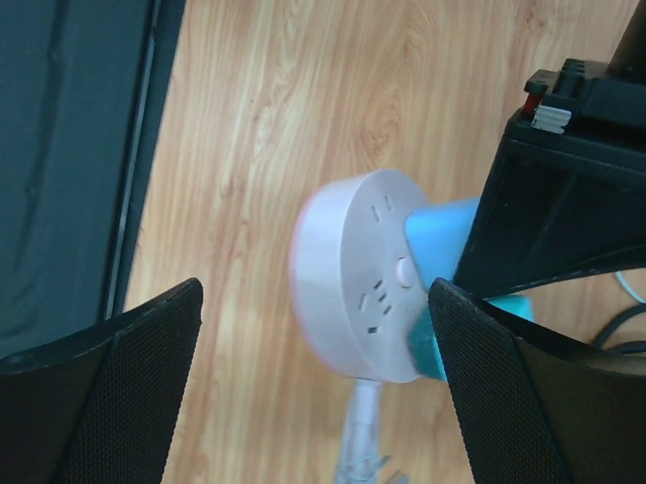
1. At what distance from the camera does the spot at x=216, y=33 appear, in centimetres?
29.3 centimetres.
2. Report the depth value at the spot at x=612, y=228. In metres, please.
0.133 metres.
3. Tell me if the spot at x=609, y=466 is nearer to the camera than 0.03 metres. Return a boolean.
False
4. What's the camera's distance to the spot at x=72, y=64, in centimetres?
27.9 centimetres.
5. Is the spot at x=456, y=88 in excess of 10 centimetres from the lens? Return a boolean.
True
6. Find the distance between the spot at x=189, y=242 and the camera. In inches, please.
11.4 inches.
